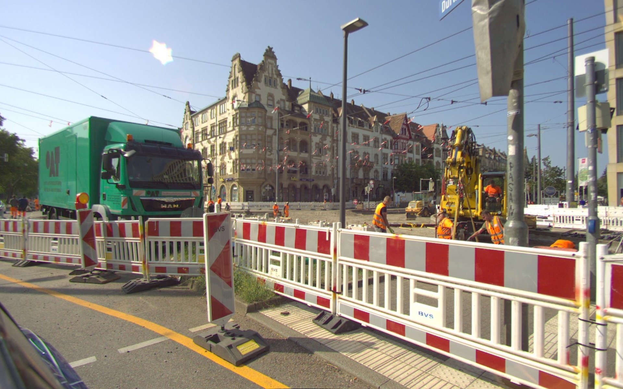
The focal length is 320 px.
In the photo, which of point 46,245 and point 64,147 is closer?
point 64,147

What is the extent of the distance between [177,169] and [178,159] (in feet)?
0.98

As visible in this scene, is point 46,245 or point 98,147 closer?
point 98,147

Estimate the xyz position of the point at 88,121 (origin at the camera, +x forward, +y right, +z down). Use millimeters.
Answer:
(8600, -5795, -1869)

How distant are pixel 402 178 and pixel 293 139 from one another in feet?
86.8

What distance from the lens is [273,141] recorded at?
5275 centimetres

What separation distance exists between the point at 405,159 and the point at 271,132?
130 ft

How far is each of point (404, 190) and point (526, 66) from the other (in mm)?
67534

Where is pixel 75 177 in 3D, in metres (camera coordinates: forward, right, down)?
(9.32, -6.64, -0.45)

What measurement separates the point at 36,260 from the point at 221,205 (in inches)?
265

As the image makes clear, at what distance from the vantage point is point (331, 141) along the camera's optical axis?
5858 centimetres

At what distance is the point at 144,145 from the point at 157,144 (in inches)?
75.2

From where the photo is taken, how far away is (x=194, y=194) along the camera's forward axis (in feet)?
29.4

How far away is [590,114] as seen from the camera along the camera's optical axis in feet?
16.1

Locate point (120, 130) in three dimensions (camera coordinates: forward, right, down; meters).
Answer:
(8.34, -4.79, -1.57)

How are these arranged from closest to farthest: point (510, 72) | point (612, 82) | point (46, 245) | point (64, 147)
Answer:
point (510, 72), point (612, 82), point (64, 147), point (46, 245)

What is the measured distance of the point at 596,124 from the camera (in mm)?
4635

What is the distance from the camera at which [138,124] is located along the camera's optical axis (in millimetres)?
8981

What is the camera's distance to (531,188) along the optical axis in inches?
92.9

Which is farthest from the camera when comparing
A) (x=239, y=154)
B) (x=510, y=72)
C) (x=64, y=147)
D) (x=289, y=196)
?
(x=289, y=196)

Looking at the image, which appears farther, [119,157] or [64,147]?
[64,147]

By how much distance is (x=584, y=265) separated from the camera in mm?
9965

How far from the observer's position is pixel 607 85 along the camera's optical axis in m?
4.66
